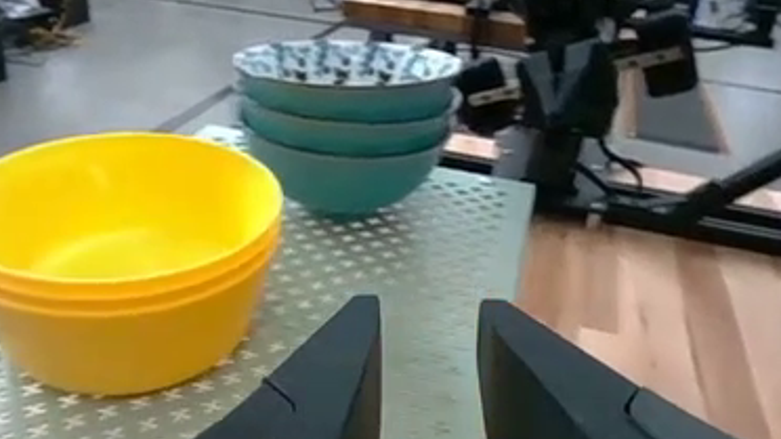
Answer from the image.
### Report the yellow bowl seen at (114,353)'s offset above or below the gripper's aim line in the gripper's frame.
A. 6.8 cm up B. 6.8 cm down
B

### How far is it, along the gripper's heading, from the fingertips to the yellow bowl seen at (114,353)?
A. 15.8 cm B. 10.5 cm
B

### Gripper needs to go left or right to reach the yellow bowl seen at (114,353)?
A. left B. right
A

